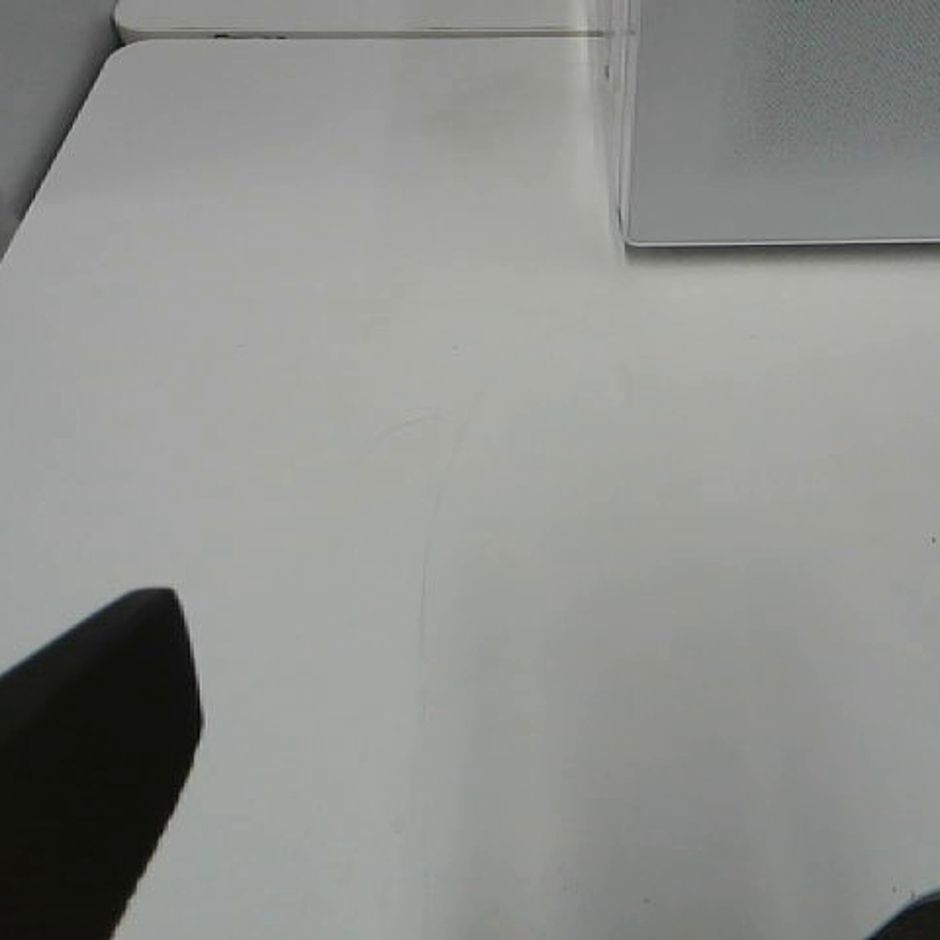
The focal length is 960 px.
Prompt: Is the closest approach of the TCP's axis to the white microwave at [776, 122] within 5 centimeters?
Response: no

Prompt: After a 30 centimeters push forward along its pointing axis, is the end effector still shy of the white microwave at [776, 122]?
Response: yes

